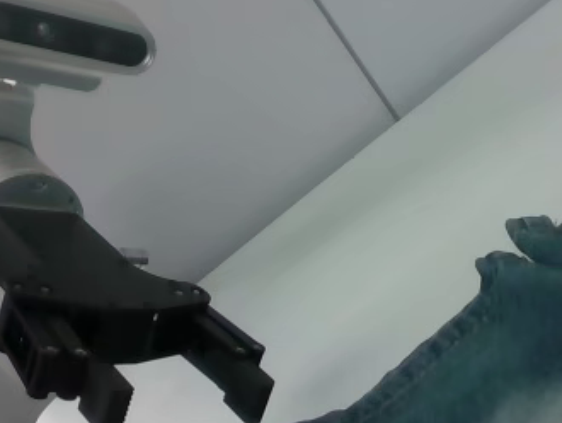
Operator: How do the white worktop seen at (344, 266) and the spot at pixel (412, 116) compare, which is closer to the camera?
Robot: the white worktop seen at (344, 266)
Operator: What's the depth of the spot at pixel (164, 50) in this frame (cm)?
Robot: 82.2 cm
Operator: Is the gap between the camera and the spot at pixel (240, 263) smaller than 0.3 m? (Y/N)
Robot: N
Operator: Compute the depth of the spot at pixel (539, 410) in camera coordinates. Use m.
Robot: 0.444 m
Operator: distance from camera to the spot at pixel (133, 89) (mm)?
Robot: 822 mm
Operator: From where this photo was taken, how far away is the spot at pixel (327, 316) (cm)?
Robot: 65.9 cm
